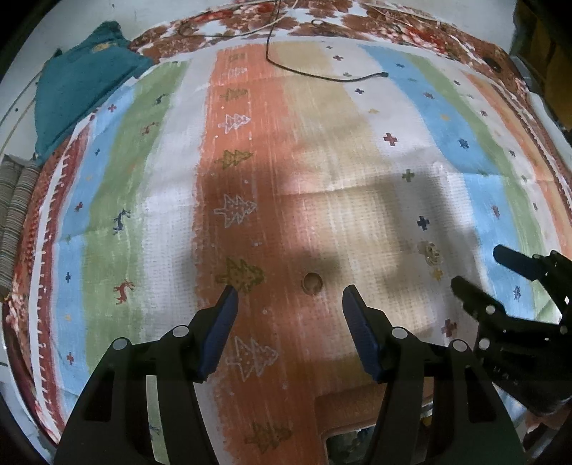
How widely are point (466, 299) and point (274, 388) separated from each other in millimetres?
161

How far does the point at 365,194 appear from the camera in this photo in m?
0.212

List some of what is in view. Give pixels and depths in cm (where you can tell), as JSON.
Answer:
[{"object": "striped cloth", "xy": [322, 179], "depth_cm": 21.8}, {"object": "small plain ring", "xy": [312, 283]}, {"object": "shiny box", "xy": [343, 438]}]

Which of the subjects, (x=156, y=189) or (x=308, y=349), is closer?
(x=308, y=349)

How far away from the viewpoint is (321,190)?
214mm

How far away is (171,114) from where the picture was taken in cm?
26.1

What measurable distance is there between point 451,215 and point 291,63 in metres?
0.347

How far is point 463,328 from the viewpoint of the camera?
0.522ft

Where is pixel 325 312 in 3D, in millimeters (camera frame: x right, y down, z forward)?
(30, 64, 175)

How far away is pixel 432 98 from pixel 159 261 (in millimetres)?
479

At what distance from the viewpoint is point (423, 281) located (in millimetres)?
181

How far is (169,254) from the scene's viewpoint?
0.189 metres

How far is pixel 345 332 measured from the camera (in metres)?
0.169

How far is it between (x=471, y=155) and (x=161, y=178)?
422 millimetres

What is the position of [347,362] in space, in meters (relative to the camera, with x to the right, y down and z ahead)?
(0.049, 0.107, 0.160)

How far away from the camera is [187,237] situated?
19.5 cm

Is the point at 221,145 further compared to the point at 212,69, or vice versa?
the point at 212,69

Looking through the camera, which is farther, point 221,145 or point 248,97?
point 248,97
